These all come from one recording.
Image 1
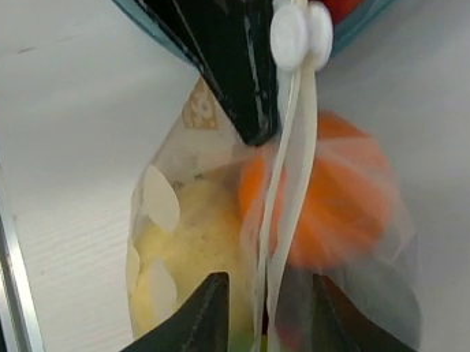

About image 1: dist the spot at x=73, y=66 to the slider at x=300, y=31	35.9 cm
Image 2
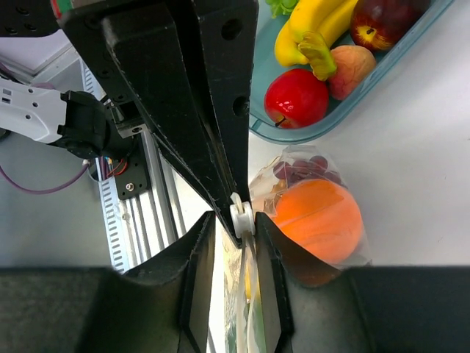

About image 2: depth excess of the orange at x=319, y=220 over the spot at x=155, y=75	14.3 cm
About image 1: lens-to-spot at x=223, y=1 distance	14.1 cm
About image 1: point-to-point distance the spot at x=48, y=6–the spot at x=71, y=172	15.0 cm
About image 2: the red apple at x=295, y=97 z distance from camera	34.5 cm
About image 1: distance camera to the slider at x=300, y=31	12.8 cm
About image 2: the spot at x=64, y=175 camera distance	59.7 cm
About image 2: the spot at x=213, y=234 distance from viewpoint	13.1 cm
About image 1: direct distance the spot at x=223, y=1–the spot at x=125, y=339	30.1 cm
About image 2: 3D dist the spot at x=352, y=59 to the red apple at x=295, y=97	7.8 cm
